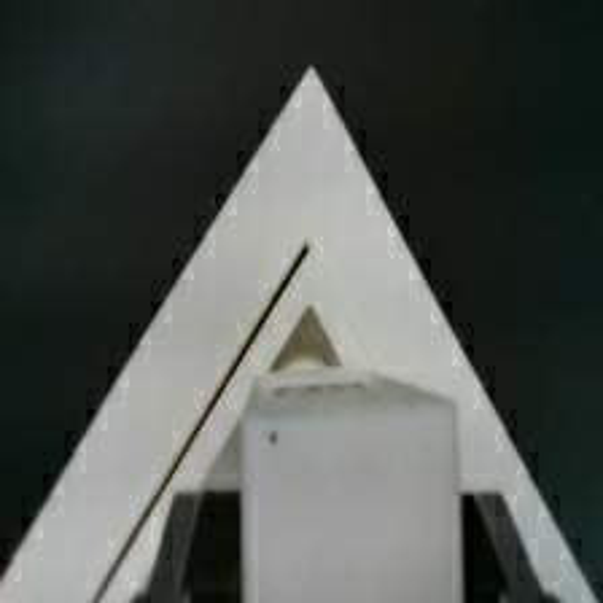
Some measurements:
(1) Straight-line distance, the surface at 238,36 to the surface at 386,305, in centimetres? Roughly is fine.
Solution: 8
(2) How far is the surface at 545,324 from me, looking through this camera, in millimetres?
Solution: 155
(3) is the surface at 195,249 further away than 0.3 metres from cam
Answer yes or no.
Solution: No.
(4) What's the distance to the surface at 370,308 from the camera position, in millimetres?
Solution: 126
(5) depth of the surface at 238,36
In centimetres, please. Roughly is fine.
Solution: 15
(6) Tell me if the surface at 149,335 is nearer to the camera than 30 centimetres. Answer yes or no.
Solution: Yes.
